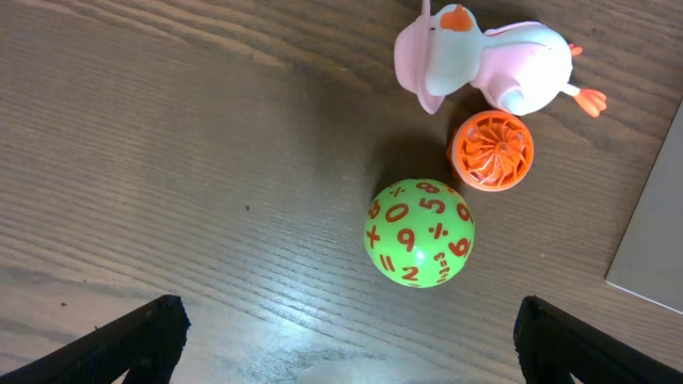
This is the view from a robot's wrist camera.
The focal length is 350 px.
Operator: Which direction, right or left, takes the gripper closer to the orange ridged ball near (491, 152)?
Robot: right
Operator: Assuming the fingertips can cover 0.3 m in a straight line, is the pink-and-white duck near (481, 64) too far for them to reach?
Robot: no
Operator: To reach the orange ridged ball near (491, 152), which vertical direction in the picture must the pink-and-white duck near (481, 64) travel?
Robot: down
